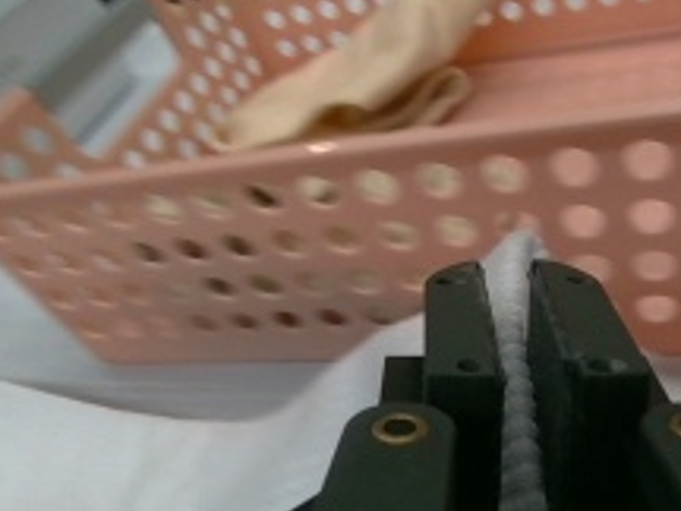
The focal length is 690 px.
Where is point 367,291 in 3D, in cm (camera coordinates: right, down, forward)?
(0.8, 1.0, 18.9)

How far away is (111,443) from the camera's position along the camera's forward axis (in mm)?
220

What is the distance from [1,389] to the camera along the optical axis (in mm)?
240

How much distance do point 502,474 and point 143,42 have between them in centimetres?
50.1

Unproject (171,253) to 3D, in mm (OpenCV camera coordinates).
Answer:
(-45, 0, 199)

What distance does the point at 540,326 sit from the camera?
9.1 cm

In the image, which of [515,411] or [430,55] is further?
[430,55]

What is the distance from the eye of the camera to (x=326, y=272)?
0.187 m

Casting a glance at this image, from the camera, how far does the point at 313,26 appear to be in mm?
357

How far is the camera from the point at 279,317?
0.210m

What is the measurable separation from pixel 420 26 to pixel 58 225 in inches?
6.26

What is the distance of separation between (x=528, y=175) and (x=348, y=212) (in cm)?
4.5

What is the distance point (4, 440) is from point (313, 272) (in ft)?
0.391

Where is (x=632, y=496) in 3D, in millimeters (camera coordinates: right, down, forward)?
(33, 27, 72)

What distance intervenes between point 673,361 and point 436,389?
12.5cm

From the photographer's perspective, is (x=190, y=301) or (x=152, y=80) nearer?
(x=190, y=301)

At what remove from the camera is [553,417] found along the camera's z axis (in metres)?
0.080

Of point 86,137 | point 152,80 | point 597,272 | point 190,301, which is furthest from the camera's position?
point 152,80

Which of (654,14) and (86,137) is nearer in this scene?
(654,14)

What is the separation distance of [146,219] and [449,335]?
125 mm

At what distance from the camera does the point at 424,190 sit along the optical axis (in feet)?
0.512

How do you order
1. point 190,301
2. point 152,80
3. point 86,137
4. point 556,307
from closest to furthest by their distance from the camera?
point 556,307, point 190,301, point 86,137, point 152,80

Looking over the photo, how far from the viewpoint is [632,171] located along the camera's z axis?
13.6cm
